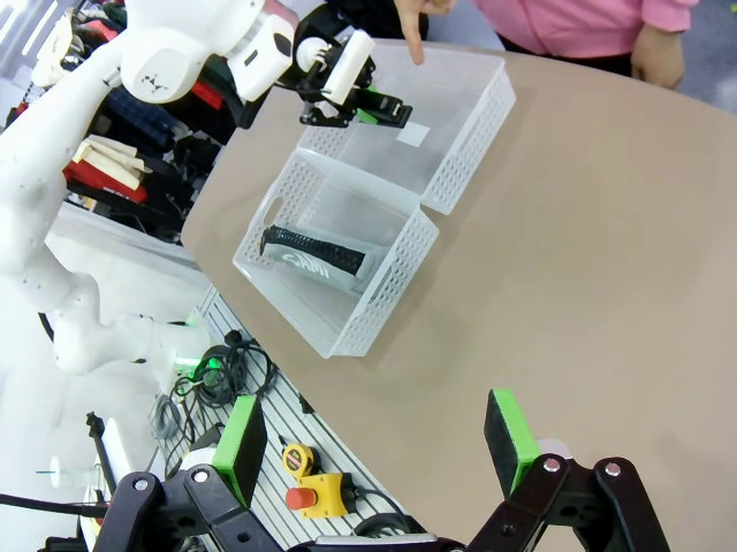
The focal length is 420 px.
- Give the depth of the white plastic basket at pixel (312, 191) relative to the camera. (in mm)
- about 690 mm
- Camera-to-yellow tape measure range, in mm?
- about 686 mm
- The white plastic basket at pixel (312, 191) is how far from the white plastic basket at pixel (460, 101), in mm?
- about 284 mm
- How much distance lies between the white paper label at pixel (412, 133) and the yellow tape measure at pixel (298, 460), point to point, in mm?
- about 576 mm
